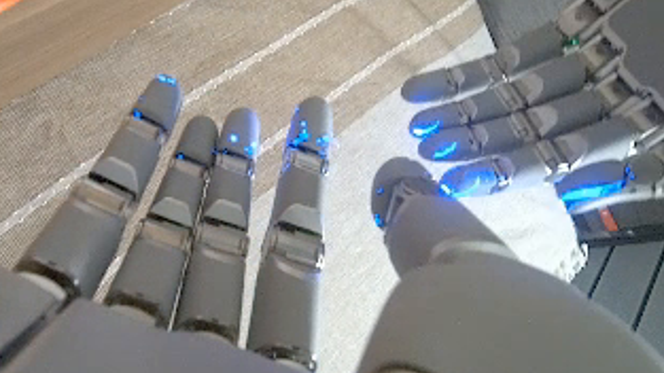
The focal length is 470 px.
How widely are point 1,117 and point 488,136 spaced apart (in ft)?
1.60

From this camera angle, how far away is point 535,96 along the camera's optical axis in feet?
0.89

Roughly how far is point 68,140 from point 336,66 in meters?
0.43

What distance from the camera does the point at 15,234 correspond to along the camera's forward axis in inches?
18.18

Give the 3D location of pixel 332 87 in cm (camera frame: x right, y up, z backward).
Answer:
(-0.7, 14.2, -77.4)

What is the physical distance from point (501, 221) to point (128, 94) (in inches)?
28.44

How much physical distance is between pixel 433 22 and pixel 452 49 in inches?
2.46

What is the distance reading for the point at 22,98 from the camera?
0.49m

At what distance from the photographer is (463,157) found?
270 millimetres

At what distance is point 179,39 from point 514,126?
48.6cm

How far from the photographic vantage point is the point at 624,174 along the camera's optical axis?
0.25 m

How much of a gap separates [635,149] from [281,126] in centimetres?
49.8

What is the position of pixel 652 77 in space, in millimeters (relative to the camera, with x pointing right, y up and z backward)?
(147, 46, -259)

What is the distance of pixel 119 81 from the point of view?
1.841 ft

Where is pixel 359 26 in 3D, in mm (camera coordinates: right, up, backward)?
(37, 244, -832)

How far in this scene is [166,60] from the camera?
1.984 feet

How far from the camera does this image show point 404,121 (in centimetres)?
86.4

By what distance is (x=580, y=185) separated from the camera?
0.26 m
